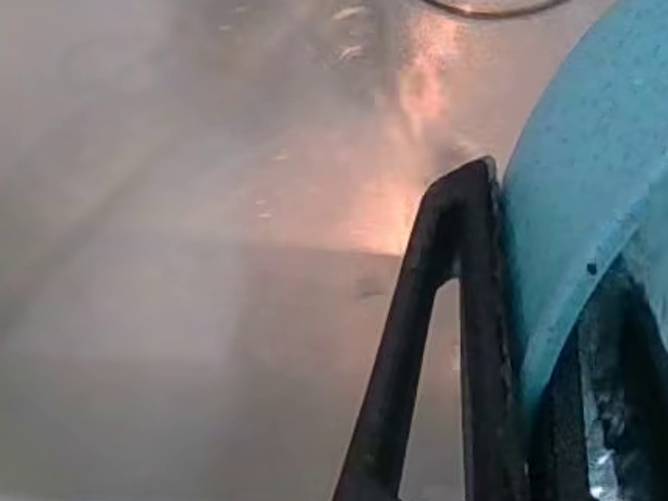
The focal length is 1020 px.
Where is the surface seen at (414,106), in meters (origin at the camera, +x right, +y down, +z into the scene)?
(0.032, -0.055, 0.389)

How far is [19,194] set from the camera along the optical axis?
370 mm

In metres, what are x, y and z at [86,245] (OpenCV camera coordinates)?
(-0.089, -0.002, 0.379)

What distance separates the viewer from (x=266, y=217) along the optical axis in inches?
15.33

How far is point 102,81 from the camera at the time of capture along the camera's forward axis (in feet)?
1.202

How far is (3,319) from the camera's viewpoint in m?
0.380

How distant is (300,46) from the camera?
0.376m

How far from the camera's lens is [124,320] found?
1.273 feet

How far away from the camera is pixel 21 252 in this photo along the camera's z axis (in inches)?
14.77

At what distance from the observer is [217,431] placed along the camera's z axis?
0.404 meters

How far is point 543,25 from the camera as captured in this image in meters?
0.388

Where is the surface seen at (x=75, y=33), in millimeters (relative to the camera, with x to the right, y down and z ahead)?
(-89, -76, 361)
